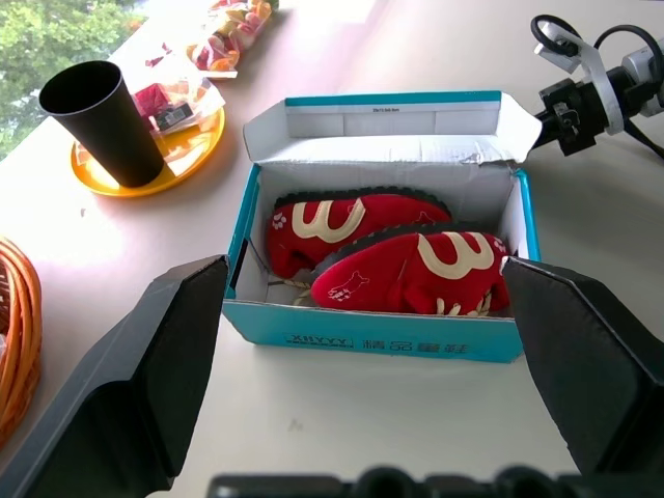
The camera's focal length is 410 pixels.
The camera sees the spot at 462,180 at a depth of 33 centimetres.
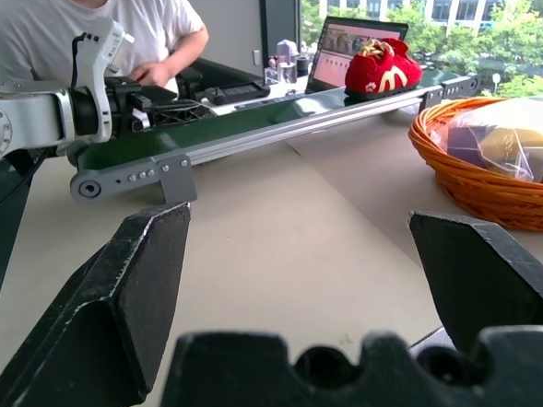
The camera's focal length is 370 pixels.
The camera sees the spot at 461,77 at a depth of 50 centimetres.
